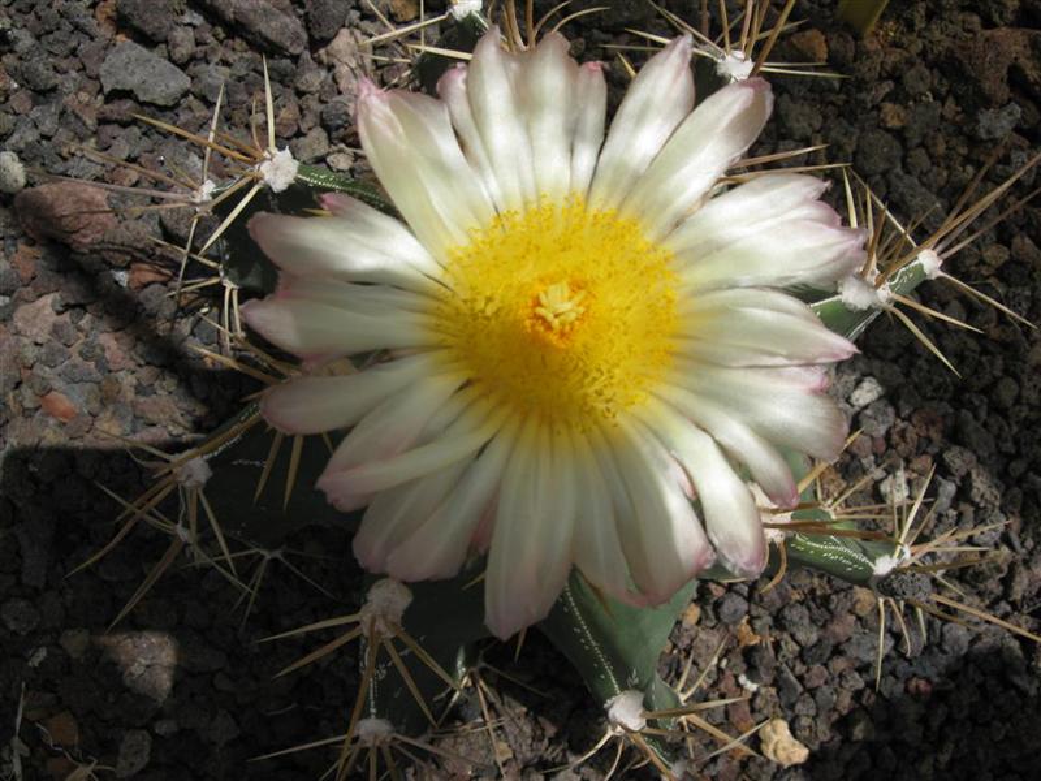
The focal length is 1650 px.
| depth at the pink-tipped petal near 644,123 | 21 cm |
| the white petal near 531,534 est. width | 1 cm |
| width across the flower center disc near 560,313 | 3 cm |
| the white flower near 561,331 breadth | 8 cm |
